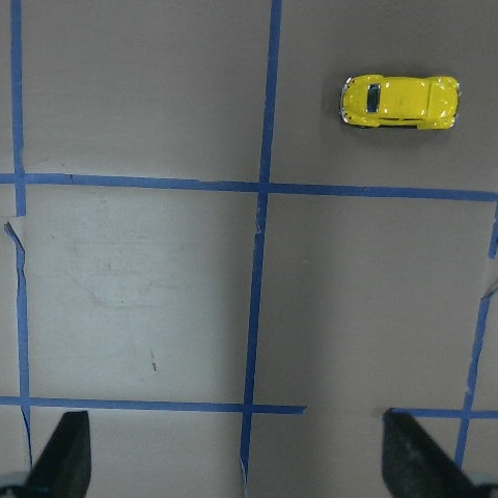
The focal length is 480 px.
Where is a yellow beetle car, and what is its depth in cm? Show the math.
Pixel: (376, 101)
Edges: (340, 101), (457, 103)
Apparent size = sqrt((457 - 340)^2 + (103 - 101)^2) = 117 px
True size: about 10.6 cm
Distance = focal length * true size / apparent size = 480 * 10.6 / 117 = 43.5 cm
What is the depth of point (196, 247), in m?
0.491
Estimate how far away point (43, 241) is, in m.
0.488
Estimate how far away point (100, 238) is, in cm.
48.8
